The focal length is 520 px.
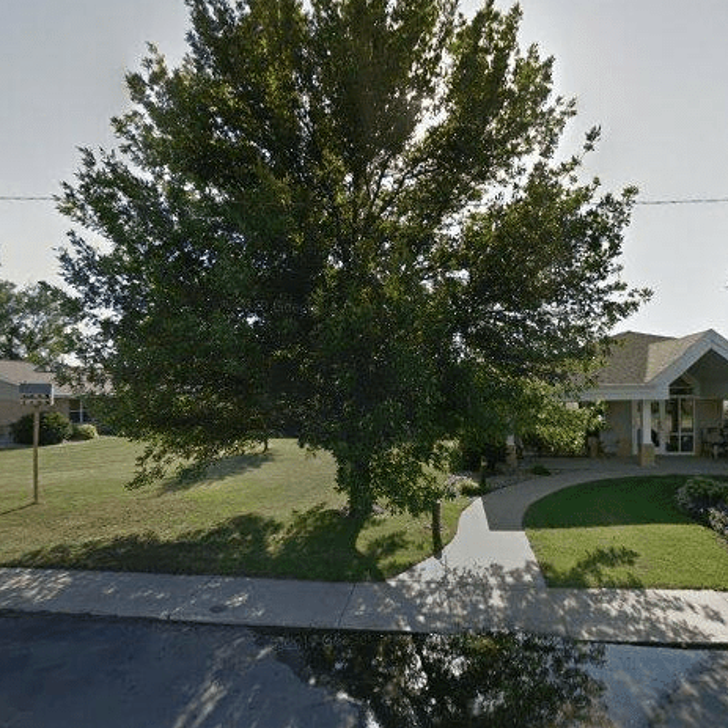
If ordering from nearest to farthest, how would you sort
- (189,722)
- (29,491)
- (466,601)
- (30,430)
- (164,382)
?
(189,722) < (466,601) < (164,382) < (29,491) < (30,430)

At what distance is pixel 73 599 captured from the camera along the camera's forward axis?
7.50 metres

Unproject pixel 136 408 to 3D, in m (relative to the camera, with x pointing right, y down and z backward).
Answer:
(-3.69, 0.74, -8.69)

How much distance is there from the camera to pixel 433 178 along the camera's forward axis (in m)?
10.6

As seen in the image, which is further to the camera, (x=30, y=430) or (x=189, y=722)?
(x=30, y=430)

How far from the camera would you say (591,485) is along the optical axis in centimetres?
1481

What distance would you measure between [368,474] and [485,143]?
6579 millimetres

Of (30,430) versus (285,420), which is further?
(30,430)

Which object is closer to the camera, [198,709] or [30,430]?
[198,709]

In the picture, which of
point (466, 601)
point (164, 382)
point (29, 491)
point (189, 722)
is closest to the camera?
point (189, 722)

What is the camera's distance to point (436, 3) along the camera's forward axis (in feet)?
31.9

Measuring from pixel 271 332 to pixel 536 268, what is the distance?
15.7 feet

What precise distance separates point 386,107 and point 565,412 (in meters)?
6.66

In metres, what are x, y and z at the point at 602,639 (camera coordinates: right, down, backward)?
(2.85, 3.27, -5.79)

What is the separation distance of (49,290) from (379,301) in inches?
230

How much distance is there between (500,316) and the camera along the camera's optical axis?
9777mm

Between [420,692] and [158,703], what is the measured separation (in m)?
2.51

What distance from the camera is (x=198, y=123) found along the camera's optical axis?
9.52m

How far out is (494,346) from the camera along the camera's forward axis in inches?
390

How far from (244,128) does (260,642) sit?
8602 mm

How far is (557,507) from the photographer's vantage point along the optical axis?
1233cm

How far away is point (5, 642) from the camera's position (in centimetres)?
632

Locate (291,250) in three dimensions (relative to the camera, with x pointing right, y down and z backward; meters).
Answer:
(-1.14, -1.82, -8.58)
